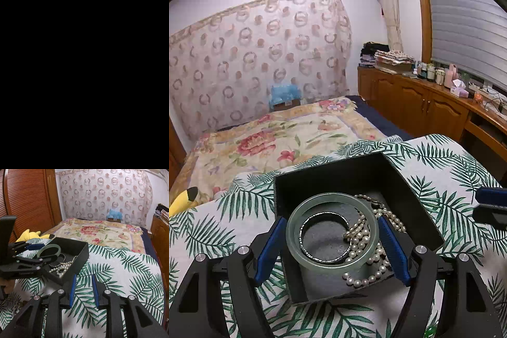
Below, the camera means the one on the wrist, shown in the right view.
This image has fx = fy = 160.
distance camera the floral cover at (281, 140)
I'd estimate 88.0 cm.

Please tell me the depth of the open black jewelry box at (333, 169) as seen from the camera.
The open black jewelry box at (333, 169) sits about 17.8 cm away.

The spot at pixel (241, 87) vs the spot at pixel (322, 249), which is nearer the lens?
The spot at pixel (322, 249) is nearer.

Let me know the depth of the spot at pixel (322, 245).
Looks like 15.9 cm.

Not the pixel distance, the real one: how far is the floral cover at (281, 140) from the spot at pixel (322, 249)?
Straight line: 82.8 cm.

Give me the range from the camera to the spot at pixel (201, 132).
142.9 cm from the camera.

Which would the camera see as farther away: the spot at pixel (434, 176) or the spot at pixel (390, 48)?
It's the spot at pixel (390, 48).

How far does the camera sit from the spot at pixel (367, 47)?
Roughly 154.8 cm.

